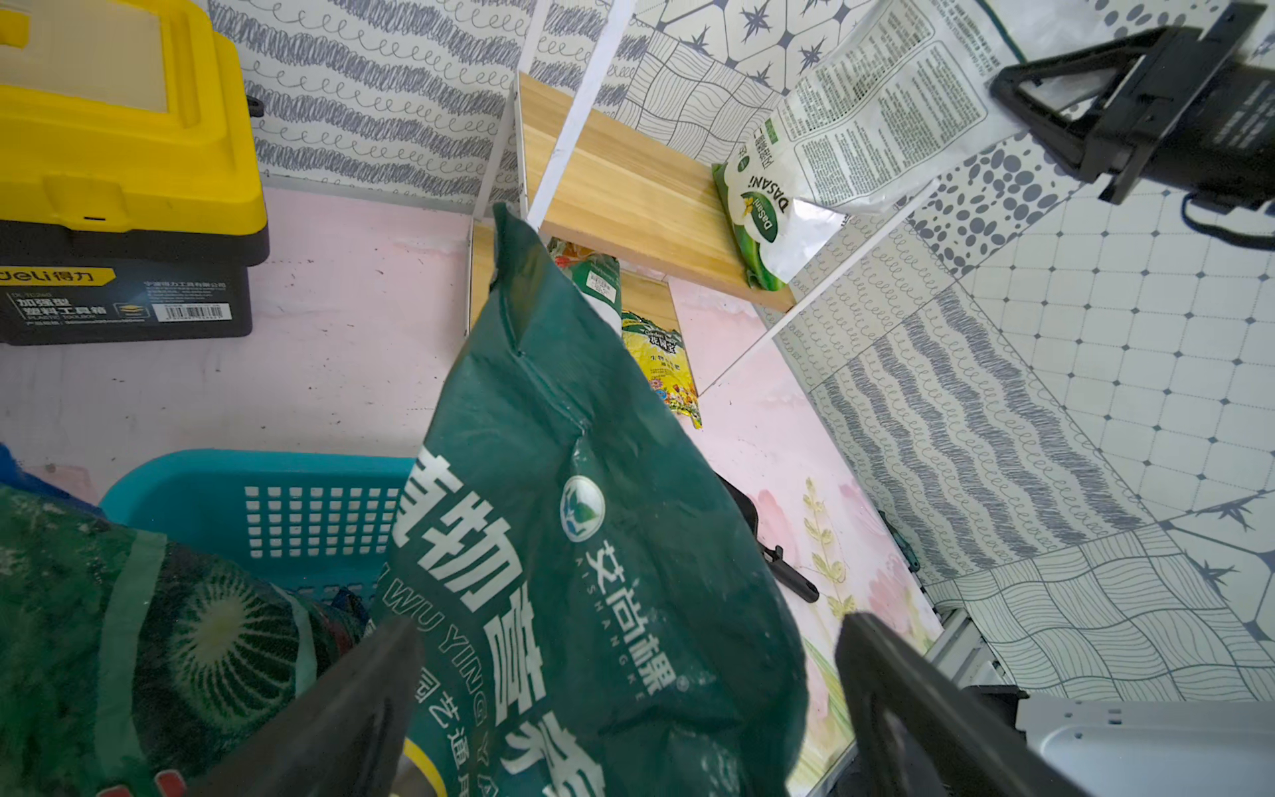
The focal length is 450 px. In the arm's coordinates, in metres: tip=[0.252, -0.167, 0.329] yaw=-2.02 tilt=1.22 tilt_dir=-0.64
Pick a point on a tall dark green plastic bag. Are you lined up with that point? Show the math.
Tall dark green plastic bag: at (582, 582)
Where the gripper would land if lowered vertically: (520, 698)
Gap right in the image: about 0.006 m
Gap up in the image: about 0.026 m
Image right, in the arm's axes = (cos(yaw), sin(yaw)) = (cos(-2.02), sin(-2.02)) = (-0.434, -0.901)
Image up, in the arm's axes = (-sin(yaw), cos(yaw)) = (0.901, -0.434)
Move = gap right * image right + gap up * image up = 0.006 * (-0.434, -0.901) + 0.026 * (0.901, -0.434) = (0.021, -0.017) m
Target = tip + move = (0.252, -0.167) + (0.021, -0.017) = (0.273, -0.184) m
Length of the move = sqrt(0.021^2 + (-0.017)^2) = 0.027 m
Lined up (within 0.02 m)? 0.027 >= 0.02, so no
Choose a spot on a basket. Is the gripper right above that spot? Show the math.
Basket: at (294, 516)
Where the gripper would land if lowered vertically: (520, 698)
Gap right in the image: about -0.117 m
Gap up in the image: about 0.105 m
Image right, in the arm's axes = (cos(yaw), sin(yaw)) = (cos(-2.02), sin(-2.02)) = (-0.434, -0.901)
Image up, in the arm's axes = (-sin(yaw), cos(yaw)) = (0.901, -0.434)
Move = gap right * image right + gap up * image up = -0.117 * (-0.434, -0.901) + 0.105 * (0.901, -0.434) = (0.145, 0.060) m
Target = tip + move = (0.252, -0.167) + (0.145, 0.060) = (0.397, -0.107) m
Length of the move = sqrt(0.145^2 + 0.060^2) = 0.157 m
Lined up (within 0.02 m)? 0.157 >= 0.02, so no
